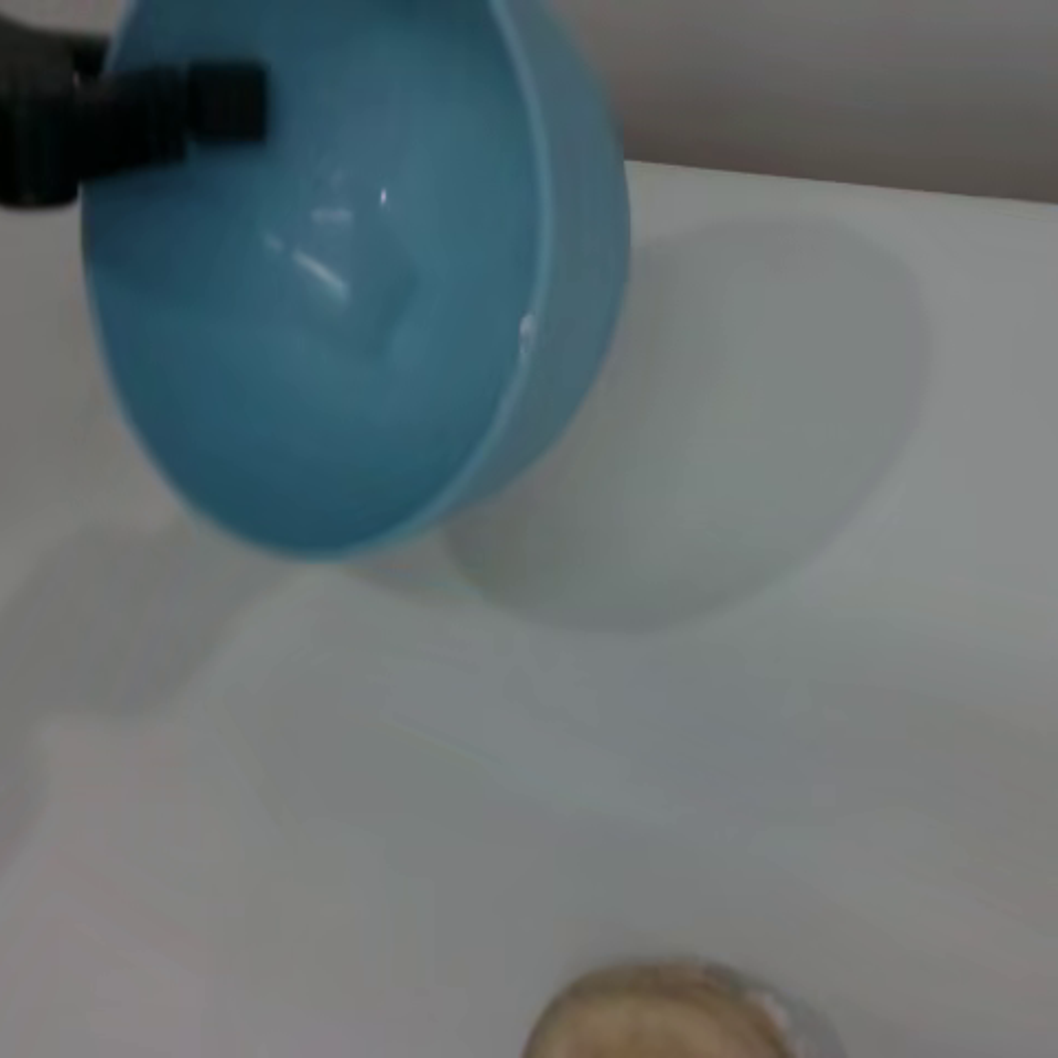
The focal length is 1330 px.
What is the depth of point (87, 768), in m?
0.424
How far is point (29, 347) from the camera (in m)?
0.577
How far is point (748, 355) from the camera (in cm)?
41.8
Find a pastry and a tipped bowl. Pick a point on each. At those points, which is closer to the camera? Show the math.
Pastry: at (660, 1012), depth ≈ 28.7 cm
Tipped bowl: at (360, 287), depth ≈ 33.0 cm
Comparison: 28.7 < 33.0
Closer: pastry
